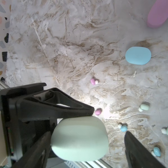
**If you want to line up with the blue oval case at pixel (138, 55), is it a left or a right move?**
Right

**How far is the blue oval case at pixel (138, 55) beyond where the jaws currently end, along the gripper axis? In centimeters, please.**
~17.9cm

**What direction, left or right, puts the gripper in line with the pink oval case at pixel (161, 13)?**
Right

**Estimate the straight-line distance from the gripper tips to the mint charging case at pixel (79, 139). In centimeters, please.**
~0.8cm

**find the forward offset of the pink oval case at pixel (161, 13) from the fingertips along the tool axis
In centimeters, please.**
~19.0cm

